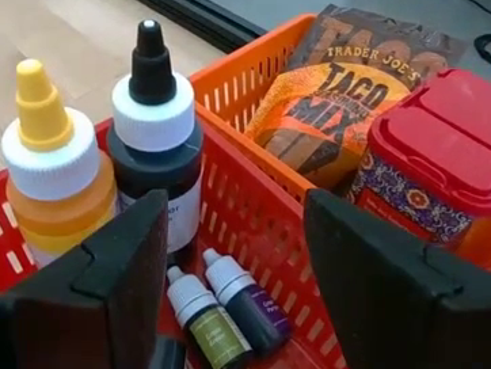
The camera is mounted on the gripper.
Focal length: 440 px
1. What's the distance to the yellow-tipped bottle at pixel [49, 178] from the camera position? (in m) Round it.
0.12
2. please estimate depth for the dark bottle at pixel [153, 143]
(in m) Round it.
0.14
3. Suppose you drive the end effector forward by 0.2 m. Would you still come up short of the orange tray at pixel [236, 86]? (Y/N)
N.
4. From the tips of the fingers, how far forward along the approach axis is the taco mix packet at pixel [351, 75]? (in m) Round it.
0.14
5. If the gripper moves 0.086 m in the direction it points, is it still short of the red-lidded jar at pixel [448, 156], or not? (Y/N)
N.
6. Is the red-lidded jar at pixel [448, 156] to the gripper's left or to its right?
right
